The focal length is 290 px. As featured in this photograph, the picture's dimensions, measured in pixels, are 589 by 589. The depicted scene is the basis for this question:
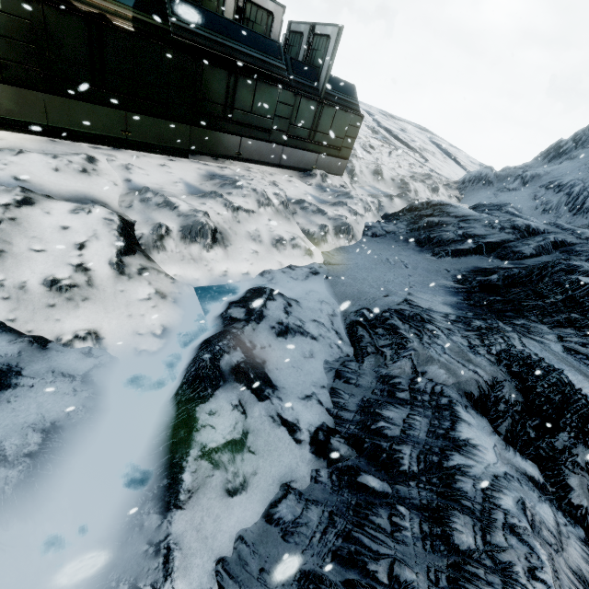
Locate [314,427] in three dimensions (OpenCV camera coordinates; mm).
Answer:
(269, 1805, 3998)

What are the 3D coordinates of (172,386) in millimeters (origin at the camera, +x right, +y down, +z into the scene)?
(-1773, 1345, 4281)

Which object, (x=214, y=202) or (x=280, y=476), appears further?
(x=214, y=202)

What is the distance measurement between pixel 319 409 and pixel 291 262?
4.41 m

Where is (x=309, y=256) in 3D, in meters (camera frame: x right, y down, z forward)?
(0.43, -1.08, 8.33)

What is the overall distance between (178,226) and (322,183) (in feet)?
26.6

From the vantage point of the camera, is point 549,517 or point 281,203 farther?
point 281,203

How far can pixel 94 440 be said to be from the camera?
350 centimetres

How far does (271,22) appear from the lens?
10.5 metres

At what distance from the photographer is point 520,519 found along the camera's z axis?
2.62 metres

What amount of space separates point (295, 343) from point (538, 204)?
72.5ft

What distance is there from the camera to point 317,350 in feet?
18.1

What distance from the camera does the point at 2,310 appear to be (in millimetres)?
4043

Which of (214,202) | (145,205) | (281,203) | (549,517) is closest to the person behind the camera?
(549,517)

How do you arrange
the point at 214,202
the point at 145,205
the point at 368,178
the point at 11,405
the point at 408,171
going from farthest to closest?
the point at 408,171, the point at 368,178, the point at 214,202, the point at 145,205, the point at 11,405

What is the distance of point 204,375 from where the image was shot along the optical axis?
385cm

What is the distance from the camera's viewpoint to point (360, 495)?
3.16m

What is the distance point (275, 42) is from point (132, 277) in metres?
9.17

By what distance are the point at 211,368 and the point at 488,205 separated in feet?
70.9

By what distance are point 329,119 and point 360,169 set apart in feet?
16.2

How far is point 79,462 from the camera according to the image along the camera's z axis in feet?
10.8

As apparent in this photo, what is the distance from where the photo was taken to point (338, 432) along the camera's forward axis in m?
3.97

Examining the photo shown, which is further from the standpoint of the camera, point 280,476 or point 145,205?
point 145,205
